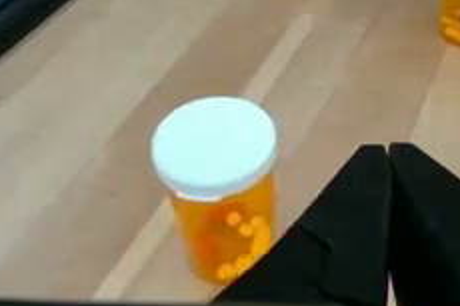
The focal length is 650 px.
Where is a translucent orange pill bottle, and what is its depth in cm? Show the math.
Location: (215, 137)
Endpoints: (214, 99), (214, 281)
Span in pixels = 281 - 99 = 182 px
True span ≈ 7.5 cm
Depth = focal length · true span / span in pixels = 650 · 7.5 / 182 = 26.8 cm
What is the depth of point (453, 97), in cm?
35.3
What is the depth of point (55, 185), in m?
0.309
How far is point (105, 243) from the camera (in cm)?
28.3
